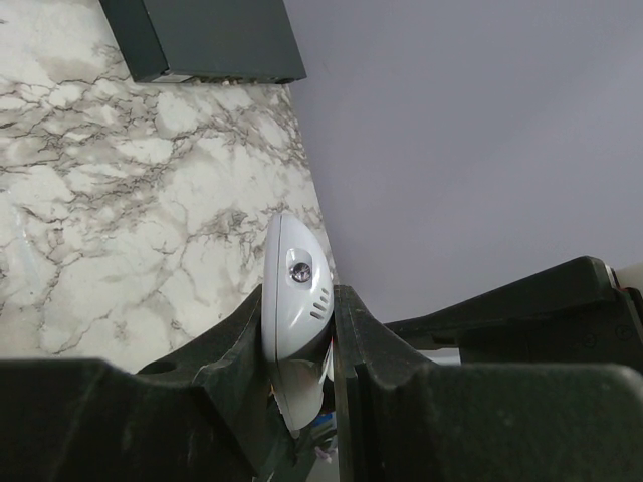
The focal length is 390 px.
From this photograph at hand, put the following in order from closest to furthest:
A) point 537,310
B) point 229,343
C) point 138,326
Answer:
point 229,343 → point 537,310 → point 138,326

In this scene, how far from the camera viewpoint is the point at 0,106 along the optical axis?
0.844 ft

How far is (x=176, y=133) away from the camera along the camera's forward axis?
42.2cm

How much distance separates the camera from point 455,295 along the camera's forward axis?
2.609ft

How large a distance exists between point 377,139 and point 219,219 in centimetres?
42.2

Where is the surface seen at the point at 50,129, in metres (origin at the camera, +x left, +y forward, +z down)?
(0.202, 0.287, -0.086)

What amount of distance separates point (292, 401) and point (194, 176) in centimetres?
36.4

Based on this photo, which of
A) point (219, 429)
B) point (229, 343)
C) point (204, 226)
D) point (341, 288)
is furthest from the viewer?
point (204, 226)

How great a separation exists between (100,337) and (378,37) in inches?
27.30

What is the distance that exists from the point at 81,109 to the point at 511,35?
26.66 inches

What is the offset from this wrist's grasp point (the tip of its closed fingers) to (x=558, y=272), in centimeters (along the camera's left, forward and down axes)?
(-11.3, 2.9, -0.7)

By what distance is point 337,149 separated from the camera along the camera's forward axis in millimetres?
800

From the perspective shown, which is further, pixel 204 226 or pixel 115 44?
pixel 204 226

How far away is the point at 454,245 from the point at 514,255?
0.367 ft

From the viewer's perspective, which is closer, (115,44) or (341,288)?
(341,288)

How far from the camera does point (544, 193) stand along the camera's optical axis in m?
0.707

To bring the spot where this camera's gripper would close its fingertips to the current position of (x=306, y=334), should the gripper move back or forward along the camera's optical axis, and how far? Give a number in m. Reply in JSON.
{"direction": "back", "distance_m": 0.044}

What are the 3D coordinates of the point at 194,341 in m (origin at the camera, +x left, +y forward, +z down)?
(0.030, 0.091, 0.022)

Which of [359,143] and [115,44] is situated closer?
[115,44]

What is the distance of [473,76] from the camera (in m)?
0.701

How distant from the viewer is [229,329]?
9.8 cm

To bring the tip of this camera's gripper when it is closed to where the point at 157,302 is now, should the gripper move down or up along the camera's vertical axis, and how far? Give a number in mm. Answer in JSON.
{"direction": "down", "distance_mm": 32}

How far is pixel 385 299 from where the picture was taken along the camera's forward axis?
2.758ft

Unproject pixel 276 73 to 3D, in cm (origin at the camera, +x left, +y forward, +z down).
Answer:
(7.4, 61.3, -27.0)

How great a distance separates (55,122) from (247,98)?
13.64 inches

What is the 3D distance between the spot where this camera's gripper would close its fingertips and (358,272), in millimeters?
701

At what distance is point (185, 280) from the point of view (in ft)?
1.277
